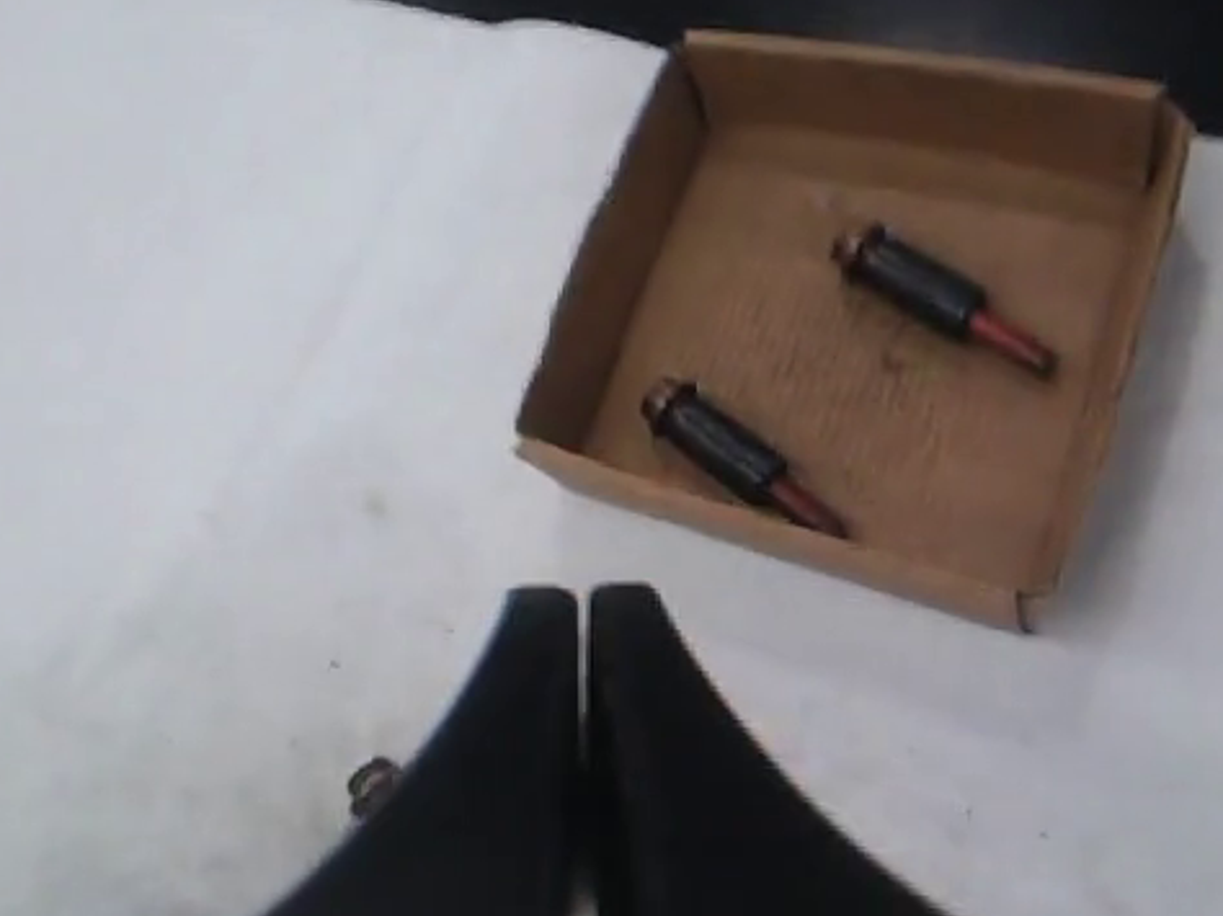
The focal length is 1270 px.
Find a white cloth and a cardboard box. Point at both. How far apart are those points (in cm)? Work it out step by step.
White cloth: pixel (140, 254), depth ~ 52.9 cm
Cardboard box: pixel (1033, 176), depth ~ 40.6 cm
Offset across the image ~ 32.7 cm
Depth offset = 52.9 - 40.6 = 12.3 cm
Straight-line distance = sqrt(offset across the image**2 + depth offset**2) = sqrt(32.7**2 + 12.3**2) = 34.9 cm
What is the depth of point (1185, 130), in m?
0.353
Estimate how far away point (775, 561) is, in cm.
38.5
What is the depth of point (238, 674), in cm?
43.0
